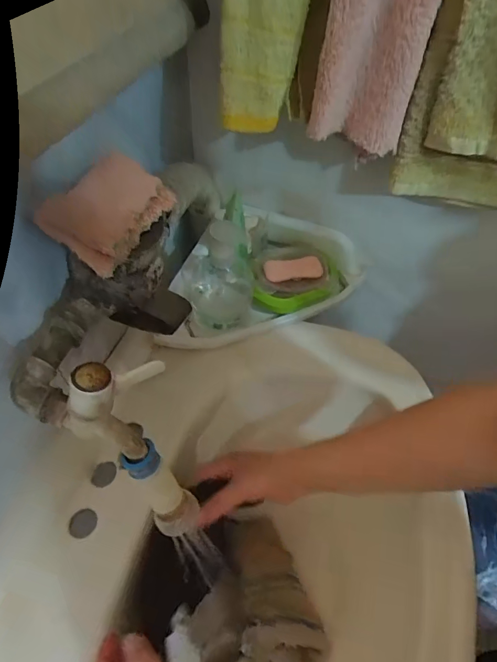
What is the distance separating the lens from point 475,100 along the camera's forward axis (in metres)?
0.378

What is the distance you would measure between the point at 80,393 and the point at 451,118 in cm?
41.0

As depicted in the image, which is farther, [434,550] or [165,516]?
[434,550]

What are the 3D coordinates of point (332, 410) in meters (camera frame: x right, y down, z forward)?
(0.120, 0.114, 0.580)

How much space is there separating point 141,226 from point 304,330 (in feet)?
0.992

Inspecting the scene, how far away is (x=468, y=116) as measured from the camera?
387 mm

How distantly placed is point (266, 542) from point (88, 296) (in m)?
0.364

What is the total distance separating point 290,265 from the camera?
577 mm

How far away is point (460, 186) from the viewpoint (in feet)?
1.511

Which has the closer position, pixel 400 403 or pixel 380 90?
pixel 380 90

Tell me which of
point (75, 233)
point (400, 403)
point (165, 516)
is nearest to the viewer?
point (75, 233)

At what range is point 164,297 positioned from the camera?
44.8 centimetres

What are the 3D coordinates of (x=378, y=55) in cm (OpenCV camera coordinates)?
(11.7, -24.9, 36.9)

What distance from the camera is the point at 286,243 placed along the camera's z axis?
0.634 meters

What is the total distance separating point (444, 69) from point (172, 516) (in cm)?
46.8

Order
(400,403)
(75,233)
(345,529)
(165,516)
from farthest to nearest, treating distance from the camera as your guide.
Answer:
(400,403), (345,529), (165,516), (75,233)

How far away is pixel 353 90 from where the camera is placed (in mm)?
394

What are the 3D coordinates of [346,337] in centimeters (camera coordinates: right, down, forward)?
(13.9, 0.9, 57.8)

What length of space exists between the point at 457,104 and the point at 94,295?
1.249ft

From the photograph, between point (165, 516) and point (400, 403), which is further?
point (400, 403)

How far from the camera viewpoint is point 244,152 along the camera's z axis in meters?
0.564

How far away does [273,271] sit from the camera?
57.1 centimetres

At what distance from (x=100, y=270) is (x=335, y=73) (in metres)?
0.276
